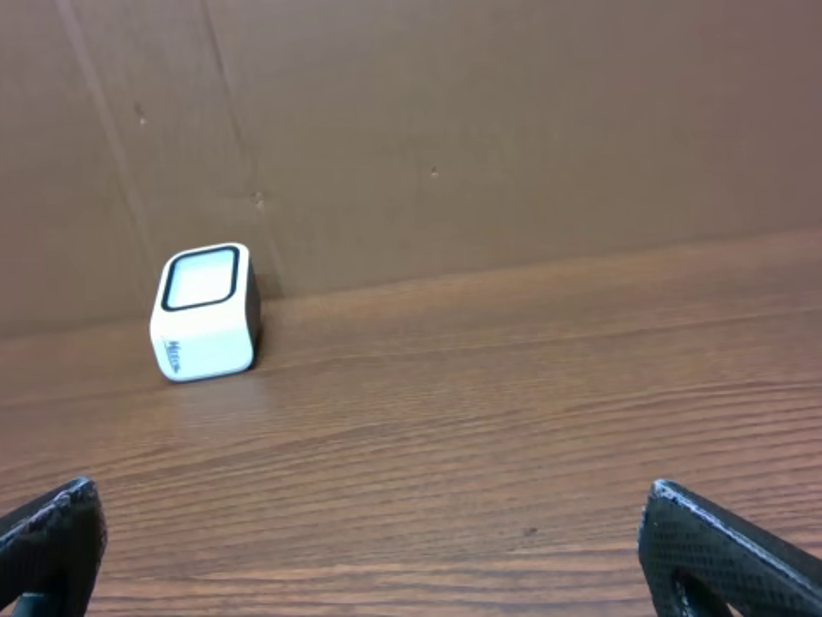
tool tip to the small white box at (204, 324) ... 0.423 metres
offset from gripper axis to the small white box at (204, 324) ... left 0.148 metres, down 0.148 metres
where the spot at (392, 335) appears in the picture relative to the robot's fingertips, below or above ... above
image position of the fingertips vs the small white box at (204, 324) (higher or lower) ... lower
